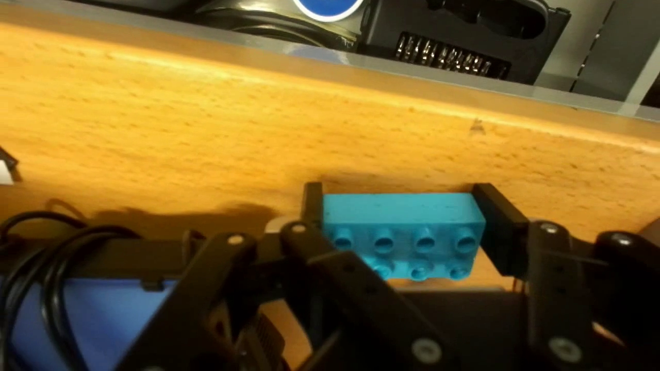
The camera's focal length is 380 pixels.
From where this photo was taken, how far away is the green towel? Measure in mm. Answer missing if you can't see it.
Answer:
missing
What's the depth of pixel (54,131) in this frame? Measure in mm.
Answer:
Roughly 164 mm
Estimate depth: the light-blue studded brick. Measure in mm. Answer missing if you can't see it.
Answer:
Roughly 154 mm
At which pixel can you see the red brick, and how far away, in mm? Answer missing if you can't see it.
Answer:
missing
